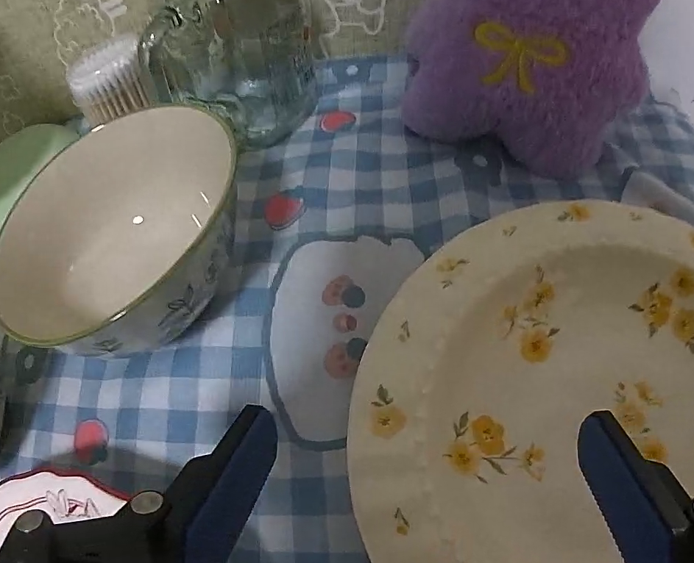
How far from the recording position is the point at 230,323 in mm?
207

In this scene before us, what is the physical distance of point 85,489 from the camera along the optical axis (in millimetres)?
140

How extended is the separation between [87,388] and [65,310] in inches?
1.66

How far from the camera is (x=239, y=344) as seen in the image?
0.658 ft

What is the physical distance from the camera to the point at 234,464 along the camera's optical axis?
0.293 feet

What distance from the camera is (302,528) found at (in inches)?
6.07

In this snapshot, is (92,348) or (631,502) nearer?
(631,502)

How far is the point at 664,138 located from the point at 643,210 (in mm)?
119

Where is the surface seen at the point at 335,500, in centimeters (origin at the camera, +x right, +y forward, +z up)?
(-0.7, 15.8, -8.3)

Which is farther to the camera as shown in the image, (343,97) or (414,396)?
(343,97)

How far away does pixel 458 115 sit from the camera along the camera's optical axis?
0.744 feet

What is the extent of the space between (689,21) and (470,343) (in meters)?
0.331

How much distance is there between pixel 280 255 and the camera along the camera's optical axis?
224mm

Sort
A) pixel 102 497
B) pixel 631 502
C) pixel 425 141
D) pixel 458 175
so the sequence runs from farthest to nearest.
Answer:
pixel 425 141 → pixel 458 175 → pixel 102 497 → pixel 631 502

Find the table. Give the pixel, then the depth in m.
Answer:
[303, 217], 0.235 m

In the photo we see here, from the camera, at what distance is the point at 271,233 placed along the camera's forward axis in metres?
0.233

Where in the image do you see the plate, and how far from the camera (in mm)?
[566, 422], 157 mm

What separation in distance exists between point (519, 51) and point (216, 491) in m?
0.213

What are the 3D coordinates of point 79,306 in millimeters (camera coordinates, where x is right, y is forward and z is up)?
(-131, 193, -11)
